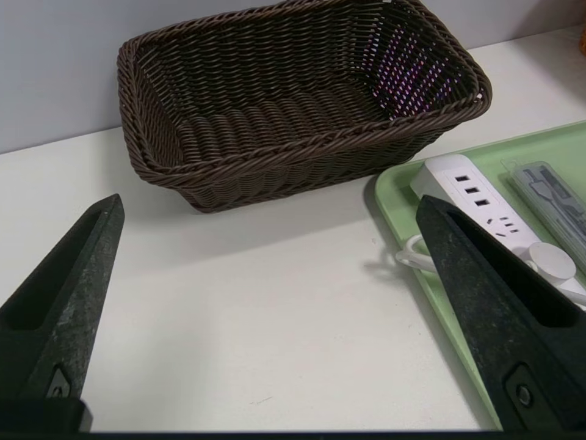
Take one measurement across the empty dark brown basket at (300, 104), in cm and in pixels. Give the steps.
Real size: about 29.7 cm
Edges: (124, 133), (471, 57)
Size in the image = sqrt((471 - 124)^2 + (133 - 57)^2) = 355 px
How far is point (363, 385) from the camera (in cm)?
28.8
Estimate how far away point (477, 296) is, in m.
0.088
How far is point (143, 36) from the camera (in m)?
0.389
